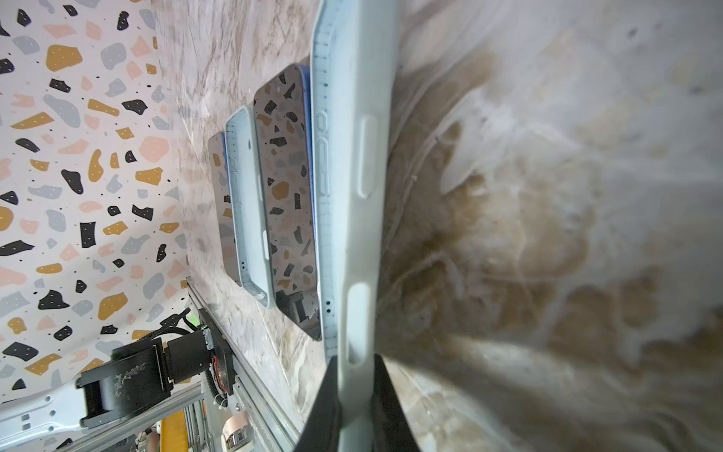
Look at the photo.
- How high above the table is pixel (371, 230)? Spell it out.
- three centimetres
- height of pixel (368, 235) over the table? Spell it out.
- four centimetres
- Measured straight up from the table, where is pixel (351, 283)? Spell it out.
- four centimetres
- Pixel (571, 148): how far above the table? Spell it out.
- zero centimetres
